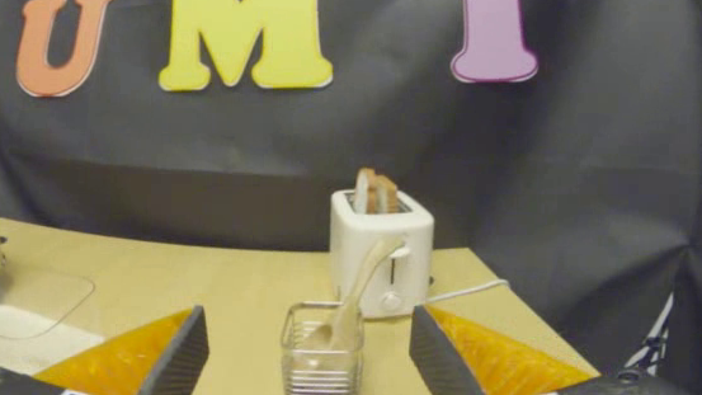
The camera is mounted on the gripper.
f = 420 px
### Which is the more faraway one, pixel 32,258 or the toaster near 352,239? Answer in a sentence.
Comparing the toaster near 352,239 and pixel 32,258, the more distant object is pixel 32,258.

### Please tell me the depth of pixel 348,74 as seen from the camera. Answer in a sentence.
From the lens, pixel 348,74 is about 0.718 meters away.

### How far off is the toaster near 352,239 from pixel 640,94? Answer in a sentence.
Taking depth into account, pixel 640,94 and the toaster near 352,239 are 0.646 meters apart.

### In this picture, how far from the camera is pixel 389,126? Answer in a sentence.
Pixel 389,126 appears at a camera distance of 0.737 meters.

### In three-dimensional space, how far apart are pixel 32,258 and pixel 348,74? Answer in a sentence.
The actual distance between pixel 32,258 and pixel 348,74 is close to 0.733 meters.

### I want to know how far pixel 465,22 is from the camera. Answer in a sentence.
The camera's distance to pixel 465,22 comes out to 0.673 meters.

